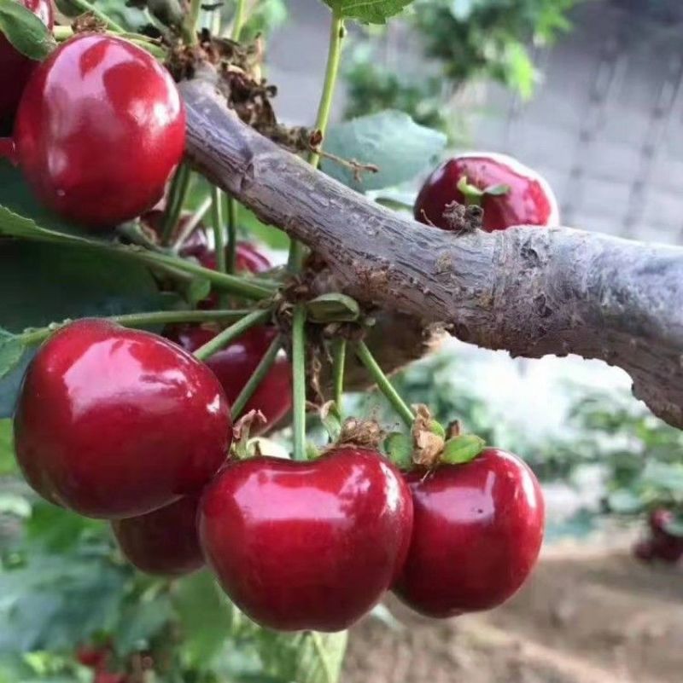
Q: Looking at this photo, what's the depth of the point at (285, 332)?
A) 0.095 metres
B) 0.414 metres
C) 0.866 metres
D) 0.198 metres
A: D
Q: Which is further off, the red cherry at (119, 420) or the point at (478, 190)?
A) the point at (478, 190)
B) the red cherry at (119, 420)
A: A
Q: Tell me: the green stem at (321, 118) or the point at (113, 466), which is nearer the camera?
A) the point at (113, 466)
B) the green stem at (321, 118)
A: A
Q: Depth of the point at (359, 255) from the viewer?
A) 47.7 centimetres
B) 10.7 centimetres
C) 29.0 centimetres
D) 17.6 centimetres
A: D
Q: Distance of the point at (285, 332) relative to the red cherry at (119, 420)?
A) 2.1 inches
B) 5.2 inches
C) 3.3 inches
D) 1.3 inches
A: D
